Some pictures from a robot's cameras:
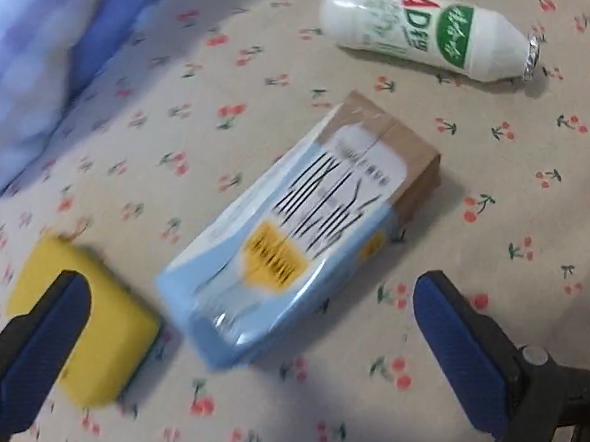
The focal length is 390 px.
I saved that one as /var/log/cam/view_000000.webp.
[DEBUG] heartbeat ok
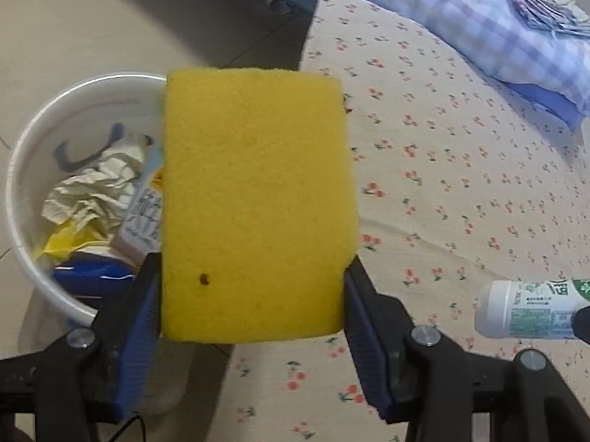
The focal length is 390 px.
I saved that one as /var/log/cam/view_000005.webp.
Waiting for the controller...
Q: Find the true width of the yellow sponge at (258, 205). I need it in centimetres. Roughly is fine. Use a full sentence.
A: For the yellow sponge at (258, 205), the width is 6 cm.
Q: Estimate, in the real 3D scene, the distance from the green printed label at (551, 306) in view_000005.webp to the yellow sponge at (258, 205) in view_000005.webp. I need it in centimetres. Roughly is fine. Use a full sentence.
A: A string stretched from the green printed label at (551, 306) in view_000005.webp to the yellow sponge at (258, 205) in view_000005.webp would measure 19 cm.
